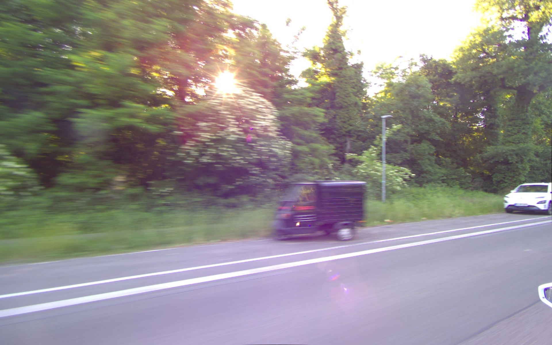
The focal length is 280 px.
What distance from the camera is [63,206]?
9.83 metres

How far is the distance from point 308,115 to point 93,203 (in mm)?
11310

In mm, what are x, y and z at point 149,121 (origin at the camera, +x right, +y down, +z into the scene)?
(-4413, -1754, 9729)

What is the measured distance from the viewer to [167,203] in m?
11.6

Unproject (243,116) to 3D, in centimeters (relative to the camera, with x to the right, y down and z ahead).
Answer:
(-136, -217, 1096)

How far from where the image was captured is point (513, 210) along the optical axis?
1552 centimetres

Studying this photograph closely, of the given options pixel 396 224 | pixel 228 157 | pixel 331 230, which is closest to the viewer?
pixel 331 230

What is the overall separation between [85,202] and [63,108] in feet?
11.0

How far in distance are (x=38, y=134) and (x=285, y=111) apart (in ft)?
34.3

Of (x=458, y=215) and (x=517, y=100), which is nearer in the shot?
(x=458, y=215)

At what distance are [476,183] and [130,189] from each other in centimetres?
3130

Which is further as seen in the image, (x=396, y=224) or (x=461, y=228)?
(x=396, y=224)

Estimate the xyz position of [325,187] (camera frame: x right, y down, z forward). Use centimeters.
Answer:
(125, 34, 741)

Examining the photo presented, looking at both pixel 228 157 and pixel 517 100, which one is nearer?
pixel 228 157

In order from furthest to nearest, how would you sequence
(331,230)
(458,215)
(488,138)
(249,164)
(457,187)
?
1. (488,138)
2. (457,187)
3. (458,215)
4. (249,164)
5. (331,230)

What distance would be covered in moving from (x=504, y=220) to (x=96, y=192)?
15610 millimetres

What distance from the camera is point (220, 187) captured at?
12827 mm

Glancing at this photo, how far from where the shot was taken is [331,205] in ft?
24.2

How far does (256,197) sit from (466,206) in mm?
10738

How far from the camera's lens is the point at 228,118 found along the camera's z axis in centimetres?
1032

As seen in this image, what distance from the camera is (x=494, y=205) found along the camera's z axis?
53.6ft

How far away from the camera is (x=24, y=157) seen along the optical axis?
32.9 feet

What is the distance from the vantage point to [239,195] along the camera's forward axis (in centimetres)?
1306
